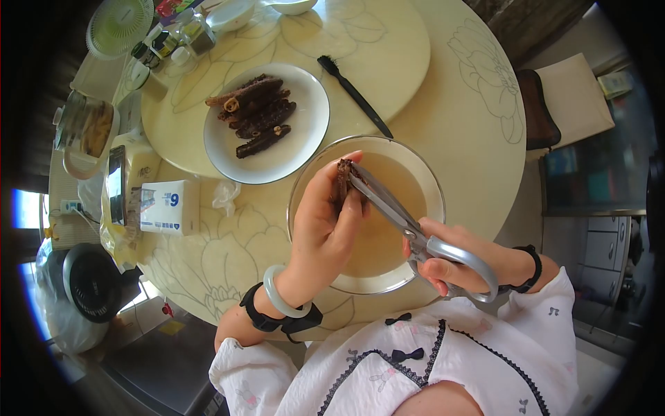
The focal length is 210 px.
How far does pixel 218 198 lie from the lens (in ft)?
1.032

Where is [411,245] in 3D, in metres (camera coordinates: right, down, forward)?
(0.071, 0.040, 0.202)

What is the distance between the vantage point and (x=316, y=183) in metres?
0.183

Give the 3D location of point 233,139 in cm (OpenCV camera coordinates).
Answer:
(-16.3, -9.9, 28.3)

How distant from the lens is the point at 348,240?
7.16 inches

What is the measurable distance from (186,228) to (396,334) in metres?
0.363

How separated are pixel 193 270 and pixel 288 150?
296mm

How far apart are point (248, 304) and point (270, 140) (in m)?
0.216

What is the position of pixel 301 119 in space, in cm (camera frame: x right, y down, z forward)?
(-5.6, -12.3, 28.9)

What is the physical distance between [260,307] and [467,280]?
229 mm

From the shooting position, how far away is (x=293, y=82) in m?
0.275

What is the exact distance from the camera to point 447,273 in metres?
0.164

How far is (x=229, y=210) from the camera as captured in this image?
1.037ft

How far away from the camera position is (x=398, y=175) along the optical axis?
0.296 m

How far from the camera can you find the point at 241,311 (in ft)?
0.763

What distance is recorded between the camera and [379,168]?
297mm
